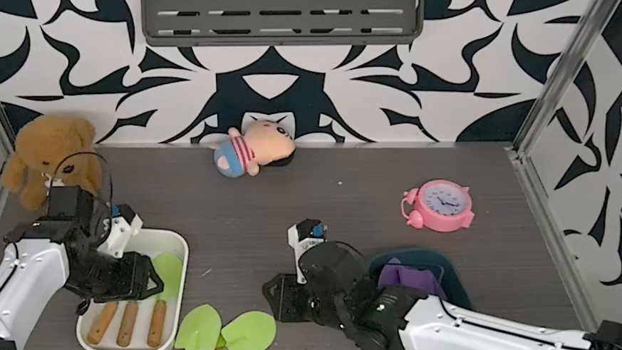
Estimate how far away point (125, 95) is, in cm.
116.6
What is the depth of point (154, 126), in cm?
122.9
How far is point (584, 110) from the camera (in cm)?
107.0
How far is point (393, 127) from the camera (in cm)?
123.9
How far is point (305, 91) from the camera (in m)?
1.164
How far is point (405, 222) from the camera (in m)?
1.094
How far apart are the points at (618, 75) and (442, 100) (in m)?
0.323
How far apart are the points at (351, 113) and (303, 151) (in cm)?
13.6
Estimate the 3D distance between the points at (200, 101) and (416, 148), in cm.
50.2
